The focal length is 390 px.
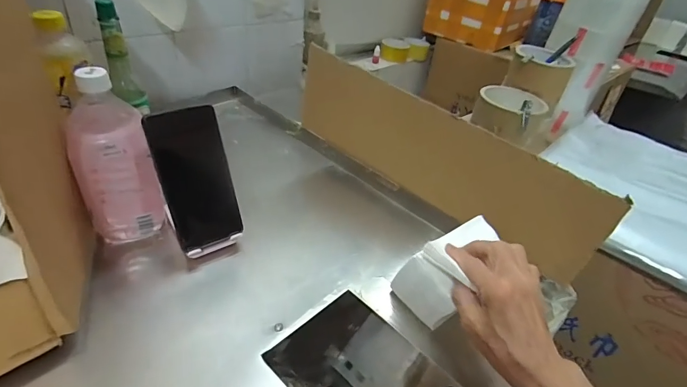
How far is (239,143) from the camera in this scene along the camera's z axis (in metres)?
0.680

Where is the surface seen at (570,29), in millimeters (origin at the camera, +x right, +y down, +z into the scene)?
(375, -270, 641)

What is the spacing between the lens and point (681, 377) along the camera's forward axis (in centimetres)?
49.7

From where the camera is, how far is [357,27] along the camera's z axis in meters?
1.127

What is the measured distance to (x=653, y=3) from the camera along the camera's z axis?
1.500 m

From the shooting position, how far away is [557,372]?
30.8cm

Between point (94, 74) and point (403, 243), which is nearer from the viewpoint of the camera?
point (94, 74)

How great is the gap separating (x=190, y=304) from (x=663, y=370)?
1.989 ft

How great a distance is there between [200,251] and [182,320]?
0.265 ft

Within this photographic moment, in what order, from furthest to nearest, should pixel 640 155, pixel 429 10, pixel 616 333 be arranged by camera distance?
pixel 429 10, pixel 640 155, pixel 616 333

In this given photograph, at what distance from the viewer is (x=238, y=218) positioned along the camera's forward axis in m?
0.482

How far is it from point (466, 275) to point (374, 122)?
29.1 centimetres

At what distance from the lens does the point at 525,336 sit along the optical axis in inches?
12.47

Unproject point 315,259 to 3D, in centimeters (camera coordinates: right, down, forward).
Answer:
(-3.5, 8.4, 49.3)

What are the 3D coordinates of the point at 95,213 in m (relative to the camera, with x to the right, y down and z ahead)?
(-0.283, 0.023, 0.444)

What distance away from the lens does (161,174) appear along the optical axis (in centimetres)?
42.4

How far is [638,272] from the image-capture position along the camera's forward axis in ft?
1.602

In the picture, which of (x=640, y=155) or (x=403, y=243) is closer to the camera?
(x=403, y=243)

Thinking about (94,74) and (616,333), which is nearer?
(94,74)

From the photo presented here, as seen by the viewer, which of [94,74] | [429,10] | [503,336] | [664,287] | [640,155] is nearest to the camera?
[503,336]

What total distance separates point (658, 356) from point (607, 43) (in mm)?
464

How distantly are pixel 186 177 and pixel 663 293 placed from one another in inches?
23.13

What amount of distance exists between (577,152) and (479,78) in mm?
617
